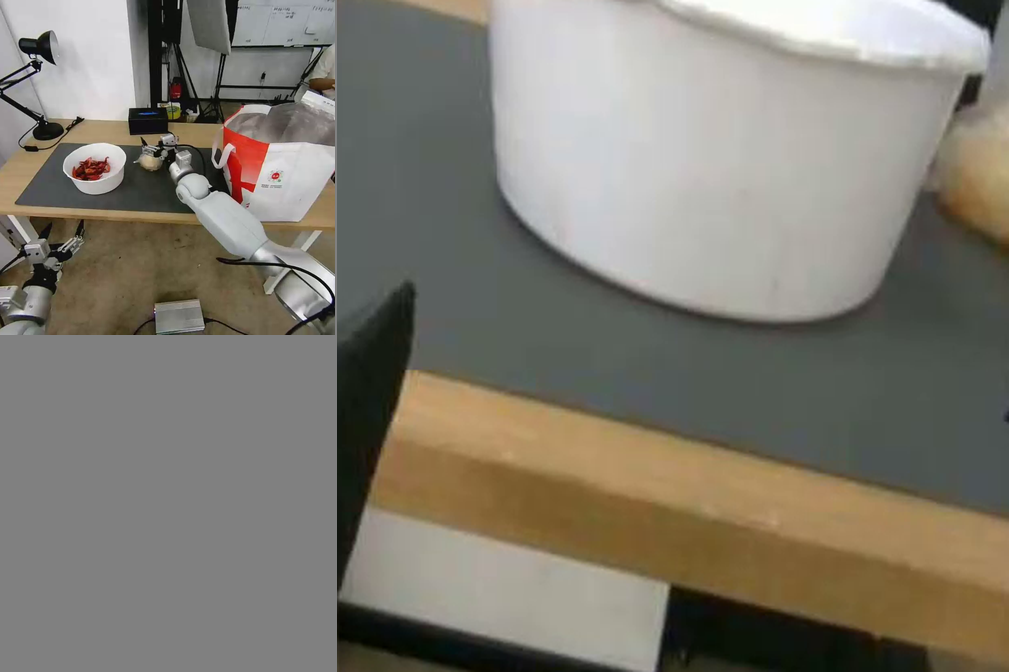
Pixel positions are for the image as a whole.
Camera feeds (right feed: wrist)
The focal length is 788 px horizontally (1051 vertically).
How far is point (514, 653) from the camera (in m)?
1.151
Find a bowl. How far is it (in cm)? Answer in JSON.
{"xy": [717, 105], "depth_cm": 27.3}
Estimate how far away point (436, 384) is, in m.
0.254
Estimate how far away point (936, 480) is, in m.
0.267
